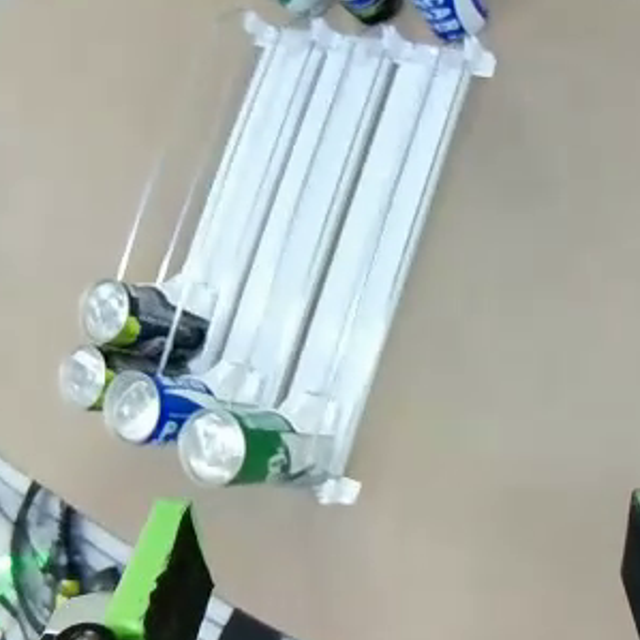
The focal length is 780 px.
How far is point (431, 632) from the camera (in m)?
0.550
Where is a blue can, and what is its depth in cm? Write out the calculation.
Pixel: (146, 407)
Endpoints: (153, 443), (159, 374)
Span in the image = √((159 - 153)² + (443 - 374)²) = 69 px
Real span ≈ 4.8 cm
Depth = focal length · real span / span in the image = 780 · 4.8 / 69 = 54.3 cm
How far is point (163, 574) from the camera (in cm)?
10.8
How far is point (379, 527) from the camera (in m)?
0.582
